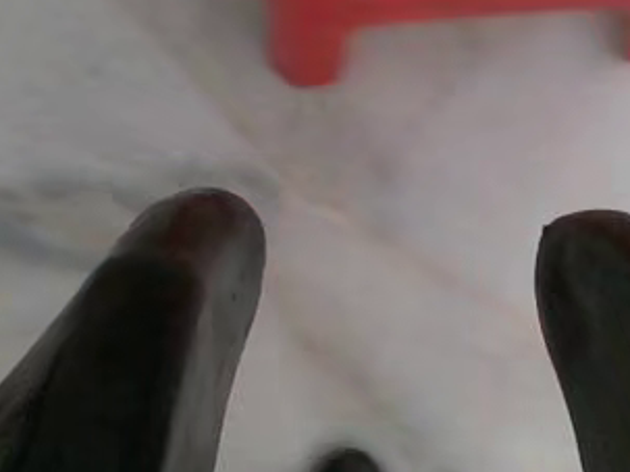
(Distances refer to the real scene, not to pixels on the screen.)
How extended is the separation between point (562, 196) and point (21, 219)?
17.33 inches

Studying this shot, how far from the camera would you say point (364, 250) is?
26.12 inches

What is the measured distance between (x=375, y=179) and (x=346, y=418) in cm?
18.8

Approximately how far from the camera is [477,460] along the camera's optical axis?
0.632 metres

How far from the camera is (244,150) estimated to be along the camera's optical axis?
0.684 meters

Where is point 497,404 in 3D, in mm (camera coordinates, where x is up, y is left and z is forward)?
(-128, -139, 637)

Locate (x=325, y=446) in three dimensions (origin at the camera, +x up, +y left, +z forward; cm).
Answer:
(-15.9, -0.8, 64.5)

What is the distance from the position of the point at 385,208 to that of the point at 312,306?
3.80 inches

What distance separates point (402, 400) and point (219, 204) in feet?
1.860

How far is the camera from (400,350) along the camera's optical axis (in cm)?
65.0

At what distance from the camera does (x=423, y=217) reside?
66.3 centimetres

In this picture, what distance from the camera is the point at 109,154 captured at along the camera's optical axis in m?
0.695

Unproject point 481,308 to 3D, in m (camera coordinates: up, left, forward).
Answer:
(-0.056, -0.129, 0.648)

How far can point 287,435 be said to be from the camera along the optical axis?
2.129ft

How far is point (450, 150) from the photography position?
668 millimetres

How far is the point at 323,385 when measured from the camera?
65.2 centimetres

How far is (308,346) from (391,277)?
84mm
